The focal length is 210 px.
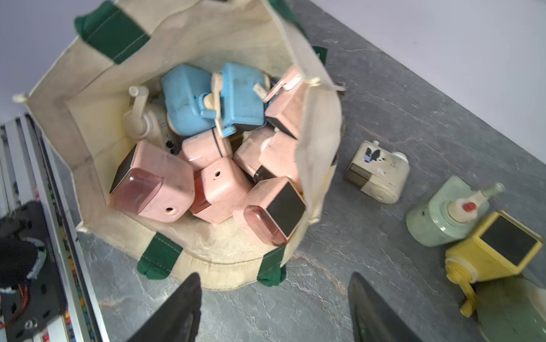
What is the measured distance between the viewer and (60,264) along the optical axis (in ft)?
1.08

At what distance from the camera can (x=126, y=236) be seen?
23.1 cm

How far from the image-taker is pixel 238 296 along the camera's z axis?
305 millimetres

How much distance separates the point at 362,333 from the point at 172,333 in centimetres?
7.0

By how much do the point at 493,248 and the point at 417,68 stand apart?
0.37 meters

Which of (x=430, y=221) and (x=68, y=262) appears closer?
(x=430, y=221)

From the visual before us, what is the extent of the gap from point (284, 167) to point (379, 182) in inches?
5.95

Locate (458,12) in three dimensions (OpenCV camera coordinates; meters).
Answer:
(0.322, -0.257, 0.362)

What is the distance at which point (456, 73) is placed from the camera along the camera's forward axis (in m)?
0.40

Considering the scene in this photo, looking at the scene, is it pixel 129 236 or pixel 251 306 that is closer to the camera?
pixel 129 236

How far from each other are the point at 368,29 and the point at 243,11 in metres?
0.43

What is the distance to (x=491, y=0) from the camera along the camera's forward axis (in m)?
0.32

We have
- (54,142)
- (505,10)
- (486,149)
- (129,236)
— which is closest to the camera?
(54,142)

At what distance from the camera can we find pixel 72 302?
0.31 metres

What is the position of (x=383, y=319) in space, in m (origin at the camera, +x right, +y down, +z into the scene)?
(0.036, 0.045, 0.069)

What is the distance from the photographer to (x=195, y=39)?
235mm

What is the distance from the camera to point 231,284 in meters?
0.25

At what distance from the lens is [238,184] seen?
287 millimetres

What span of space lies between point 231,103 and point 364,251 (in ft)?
0.93

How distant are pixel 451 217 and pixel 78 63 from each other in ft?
1.36

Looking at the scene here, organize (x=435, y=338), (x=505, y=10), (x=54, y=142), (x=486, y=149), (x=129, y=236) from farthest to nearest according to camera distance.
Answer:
1. (x=486, y=149)
2. (x=505, y=10)
3. (x=435, y=338)
4. (x=129, y=236)
5. (x=54, y=142)

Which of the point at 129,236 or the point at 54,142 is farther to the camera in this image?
the point at 129,236

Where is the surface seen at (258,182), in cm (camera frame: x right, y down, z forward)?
(-2.2, 1.6, 31.6)
